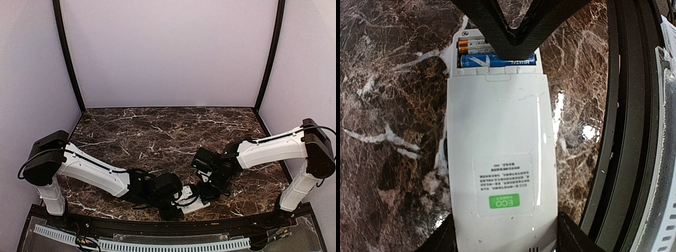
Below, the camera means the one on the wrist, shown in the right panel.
the gold-and-white battery seen at (473, 47) fingertip range: 102 mm
the blue battery seen at (498, 61) forward offset from the fingertips along the gripper's axis: 39 mm
required fingertip move to reach the white remote control seen at (503, 173): left by 2 mm, up by 32 mm, forward by 5 mm
vertical error from the gripper axis to the blue battery seen at (498, 61), wrist view: up by 81 mm
